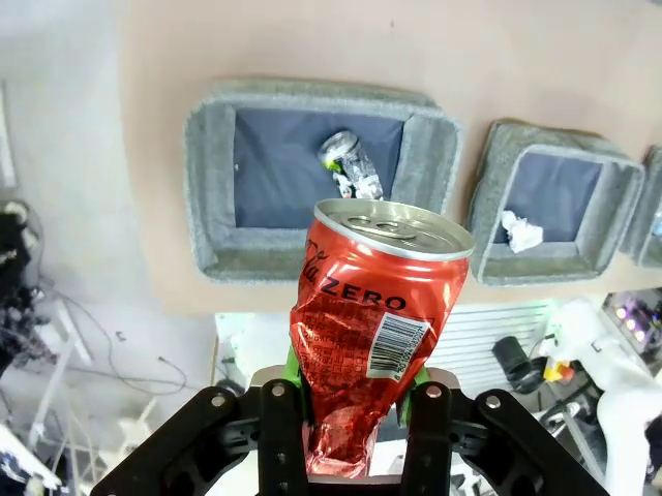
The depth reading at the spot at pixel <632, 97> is 0.527 m.
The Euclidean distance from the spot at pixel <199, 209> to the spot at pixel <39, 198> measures 1.146 m.
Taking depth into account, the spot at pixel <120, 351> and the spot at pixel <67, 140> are 1.006 m apart.
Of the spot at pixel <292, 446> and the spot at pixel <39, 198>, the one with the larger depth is the spot at pixel <39, 198>.
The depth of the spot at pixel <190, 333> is 1.570 m.
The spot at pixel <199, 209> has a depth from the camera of 0.430 m.
